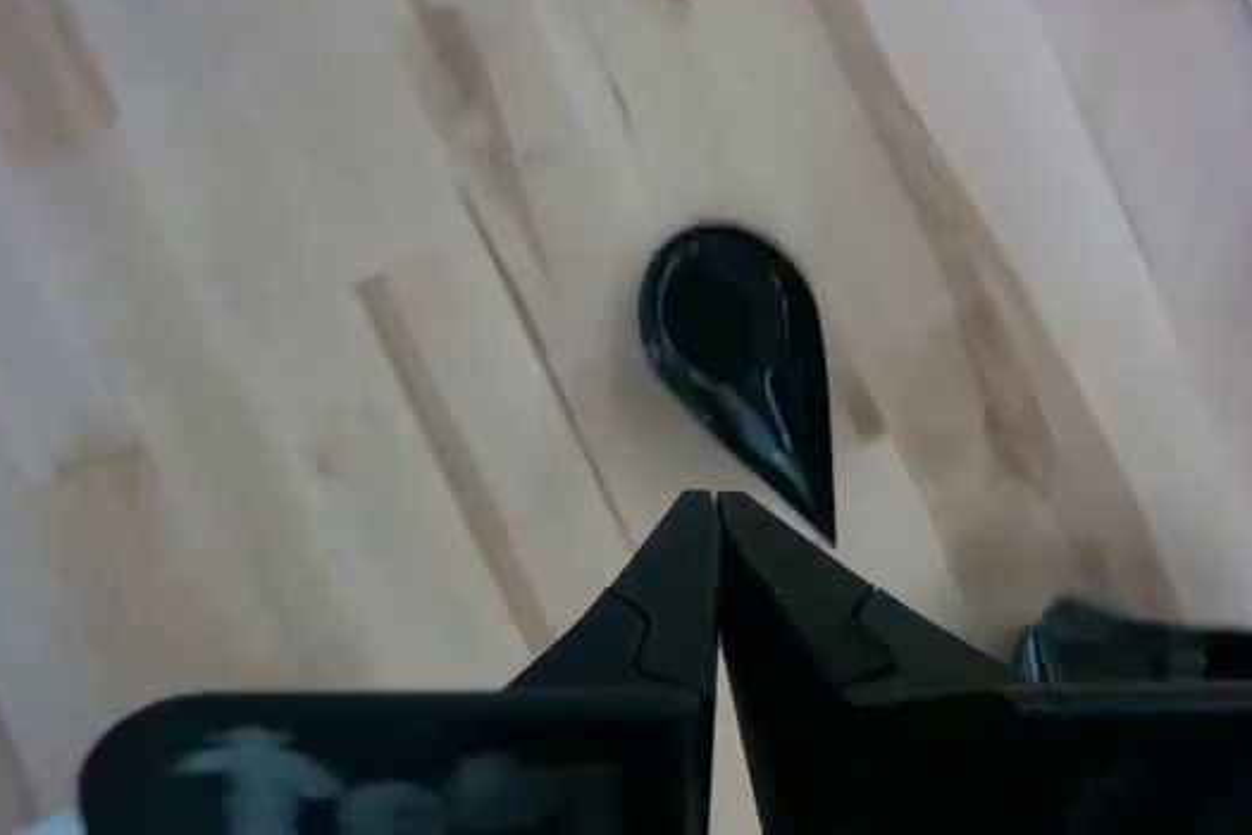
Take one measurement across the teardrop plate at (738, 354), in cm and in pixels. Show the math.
Actual size: about 4.6 cm
Edge pixels: (710, 431), (819, 321)
Size in pixels = sqrt((819 - 710)^2 + (431 - 321)^2) = 155 px
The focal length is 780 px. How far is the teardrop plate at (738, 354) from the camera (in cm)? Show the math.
Distance from the camera = focal length * actual size / size in pixels = 780 * 4.6 / 155 = 23.1 cm
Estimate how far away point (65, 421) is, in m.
0.254
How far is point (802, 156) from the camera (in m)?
0.231
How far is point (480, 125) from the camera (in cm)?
23.8
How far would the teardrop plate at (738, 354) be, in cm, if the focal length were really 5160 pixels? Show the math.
Distance from the camera = focal length * actual size / size in pixels = 5160 * 4.6 / 155 = 153.1 cm
